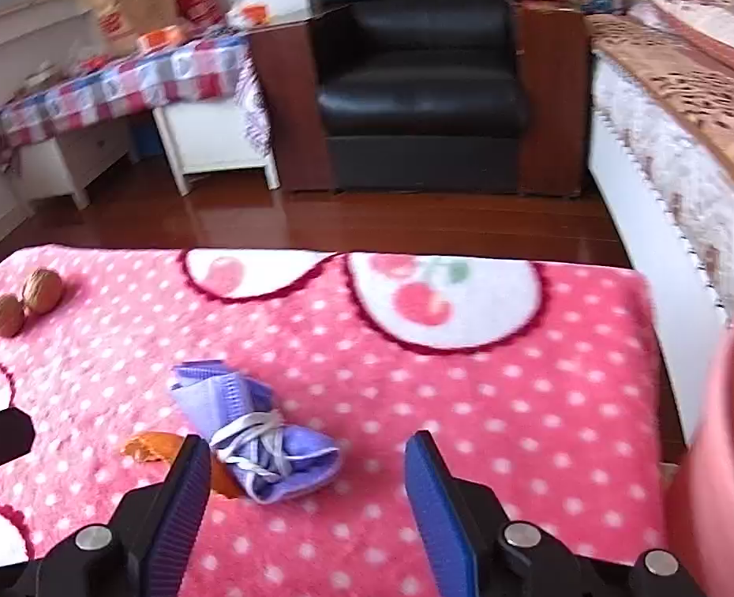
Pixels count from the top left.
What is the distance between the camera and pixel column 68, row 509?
The depth is 0.190 meters.
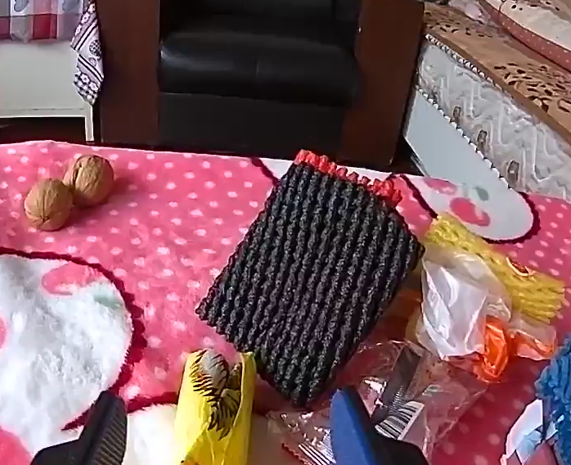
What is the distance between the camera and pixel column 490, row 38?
The depth is 1.223 meters.
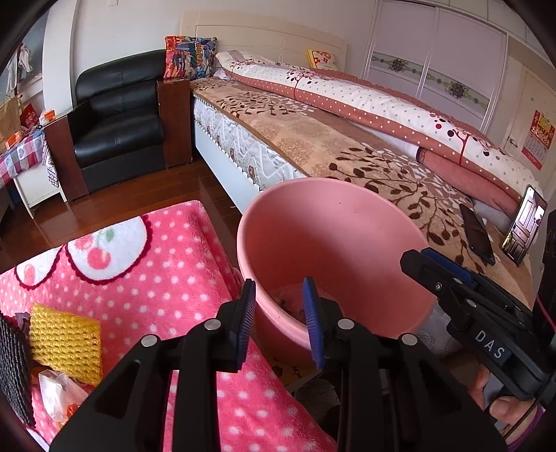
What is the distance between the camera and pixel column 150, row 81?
The depth is 1.014 meters.
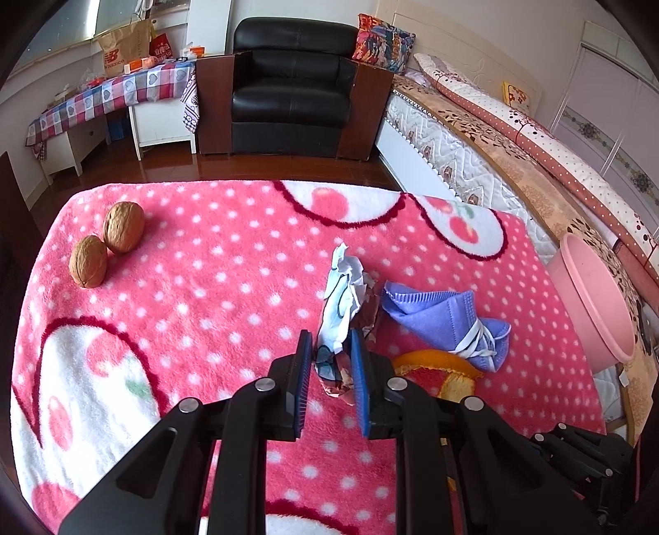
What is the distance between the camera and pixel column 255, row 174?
The depth is 1.056 meters.
